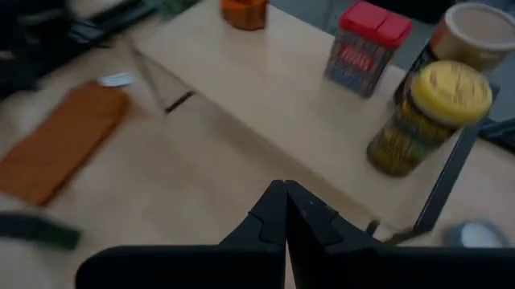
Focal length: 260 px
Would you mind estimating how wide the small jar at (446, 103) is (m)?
It's about 0.045 m across.
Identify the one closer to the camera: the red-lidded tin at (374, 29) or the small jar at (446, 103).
That's the small jar.
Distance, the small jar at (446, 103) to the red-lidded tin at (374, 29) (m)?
Looks like 0.118 m.
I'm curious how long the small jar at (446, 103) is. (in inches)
I'd say 4.4 in.
